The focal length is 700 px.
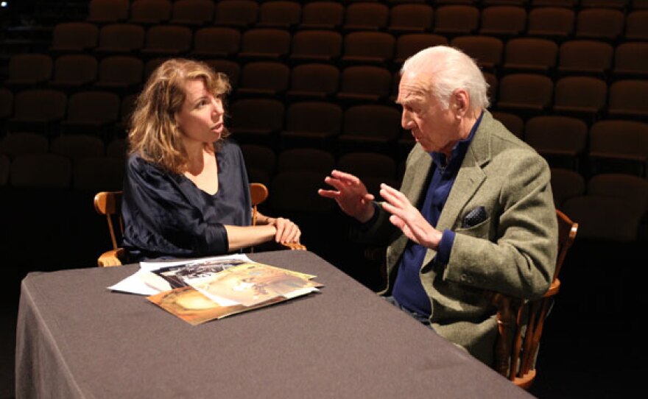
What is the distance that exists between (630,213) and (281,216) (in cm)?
164

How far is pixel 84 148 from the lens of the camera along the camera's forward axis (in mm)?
4387

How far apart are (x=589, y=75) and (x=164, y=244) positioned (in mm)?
3733

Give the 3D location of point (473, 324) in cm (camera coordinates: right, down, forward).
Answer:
(31, 26, 145)

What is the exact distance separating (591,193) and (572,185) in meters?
0.11

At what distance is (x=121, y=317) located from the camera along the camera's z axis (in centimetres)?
115

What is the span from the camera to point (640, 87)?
14.2 feet

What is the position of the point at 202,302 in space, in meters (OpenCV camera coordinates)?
(-0.21, 0.18, 1.20)

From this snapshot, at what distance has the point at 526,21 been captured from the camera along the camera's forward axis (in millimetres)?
5281

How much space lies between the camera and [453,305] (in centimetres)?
144

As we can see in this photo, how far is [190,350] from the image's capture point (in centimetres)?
103

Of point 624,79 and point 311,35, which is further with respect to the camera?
point 311,35

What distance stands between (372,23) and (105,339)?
15.9 feet

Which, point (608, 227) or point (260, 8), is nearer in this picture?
point (608, 227)

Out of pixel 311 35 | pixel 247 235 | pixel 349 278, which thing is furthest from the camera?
pixel 311 35

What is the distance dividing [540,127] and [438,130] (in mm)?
2799

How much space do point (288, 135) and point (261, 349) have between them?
3406 millimetres

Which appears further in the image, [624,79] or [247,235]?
[624,79]

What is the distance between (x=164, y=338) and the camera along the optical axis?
42.3 inches

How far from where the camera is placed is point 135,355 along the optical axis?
1013 mm

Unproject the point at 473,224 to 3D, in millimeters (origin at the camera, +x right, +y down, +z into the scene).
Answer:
(310, 52, 1437)

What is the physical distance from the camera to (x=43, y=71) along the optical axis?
535 cm

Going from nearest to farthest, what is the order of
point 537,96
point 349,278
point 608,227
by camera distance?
1. point 349,278
2. point 608,227
3. point 537,96
